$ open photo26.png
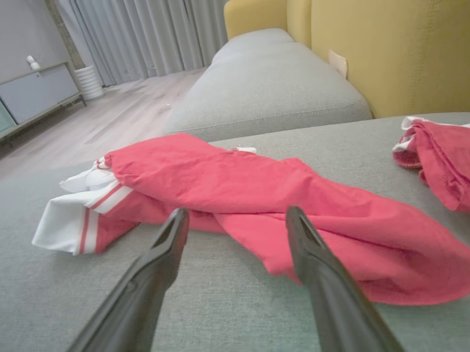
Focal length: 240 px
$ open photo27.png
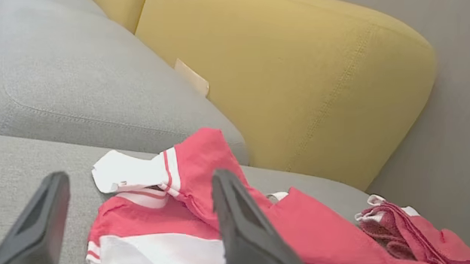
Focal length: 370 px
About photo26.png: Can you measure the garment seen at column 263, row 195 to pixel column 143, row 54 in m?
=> Somewhere around 4.006 m.
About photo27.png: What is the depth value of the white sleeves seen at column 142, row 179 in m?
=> Roughly 0.336 m.
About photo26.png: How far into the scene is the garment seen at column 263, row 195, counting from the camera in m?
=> 0.207 m.
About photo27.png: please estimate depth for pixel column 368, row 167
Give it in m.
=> It's roughly 0.963 m from the lens.
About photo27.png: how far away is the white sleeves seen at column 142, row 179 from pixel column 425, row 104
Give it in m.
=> I'd say 0.806 m.
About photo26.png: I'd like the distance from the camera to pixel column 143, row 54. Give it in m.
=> The depth is 3.556 m.
